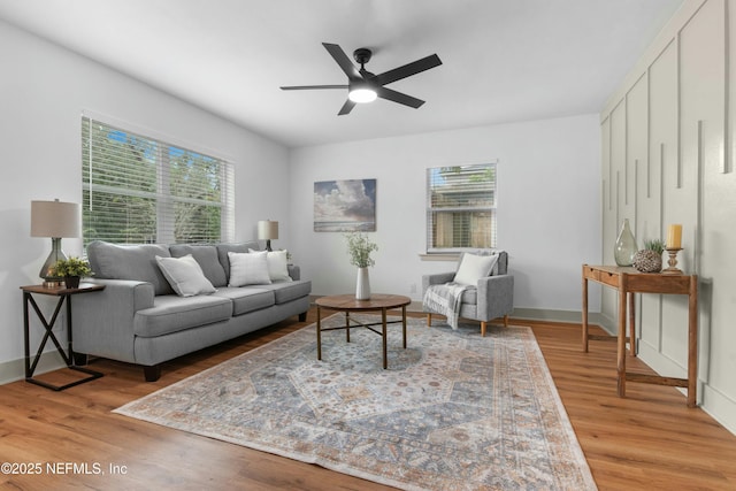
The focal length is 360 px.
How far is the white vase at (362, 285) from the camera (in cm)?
327.3
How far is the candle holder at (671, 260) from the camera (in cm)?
224.8
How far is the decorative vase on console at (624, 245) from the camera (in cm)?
281.1
